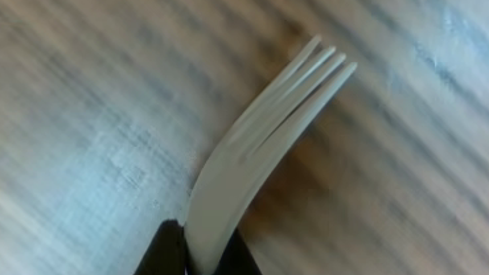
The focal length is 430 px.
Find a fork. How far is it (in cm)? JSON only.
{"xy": [262, 135], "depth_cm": 9.5}
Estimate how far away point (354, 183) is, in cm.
9.5
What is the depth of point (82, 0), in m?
0.09
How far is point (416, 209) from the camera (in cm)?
9.5
